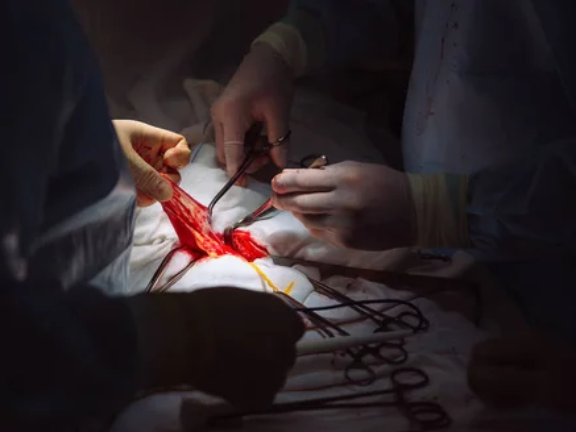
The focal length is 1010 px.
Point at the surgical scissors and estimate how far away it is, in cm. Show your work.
Location: (328, 402)
Edges: (212, 420), (429, 381)
Size in pixels = √((429 - 212)² + (420 - 381)²) = 220 px
Actual size ≈ 17.0 cm
Distance = focal length · actual size / size in pixels = 1010 · 17.0 / 220 = 78.0 cm
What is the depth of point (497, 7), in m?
0.841
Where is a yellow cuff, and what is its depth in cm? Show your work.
Location: (440, 210)
Edges: (432, 174), (448, 246)
Size in pixels = √((448 - 432)² + (246 - 174)²) = 74 px
Actual size ≈ 6.1 cm
Distance = focal length · actual size / size in pixels = 1010 · 6.1 / 74 = 83.3 cm
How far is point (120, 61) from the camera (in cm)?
112.3
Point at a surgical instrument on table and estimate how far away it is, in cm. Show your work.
Location: (222, 422)
Edges: (179, 416), (443, 411)
Size in pixels = √((443 - 179)² + (416 - 411)²) = 264 px
Actual size ≈ 19.1 cm
Distance = focal length · actual size / size in pixels = 1010 · 19.1 / 264 = 73.1 cm
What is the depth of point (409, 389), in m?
0.772
